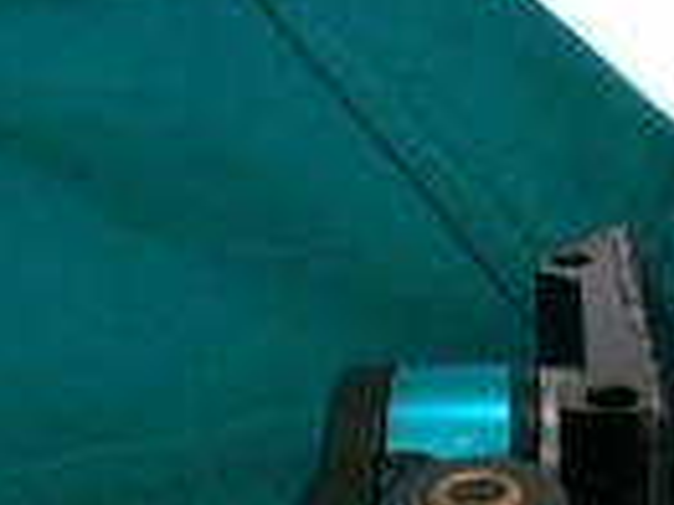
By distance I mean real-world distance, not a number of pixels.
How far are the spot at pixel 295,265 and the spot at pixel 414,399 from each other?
1.5 inches
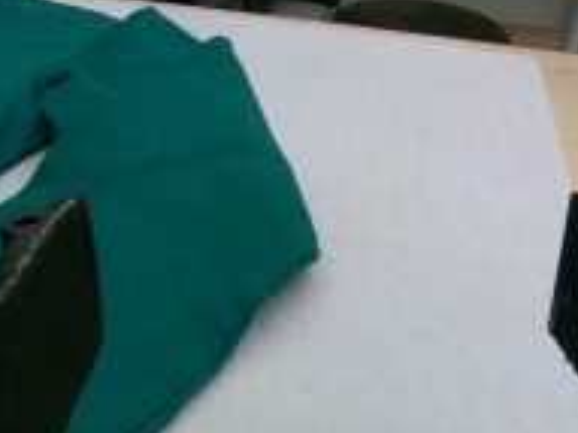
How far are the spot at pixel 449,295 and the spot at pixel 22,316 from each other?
6.3 inches
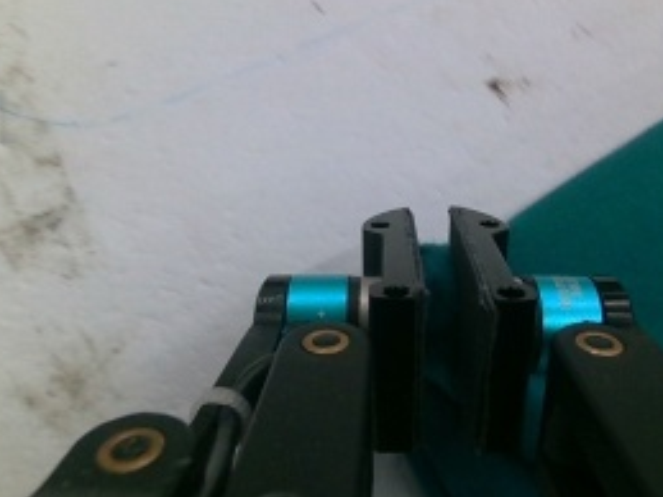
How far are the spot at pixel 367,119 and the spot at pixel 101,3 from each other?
3.3 inches
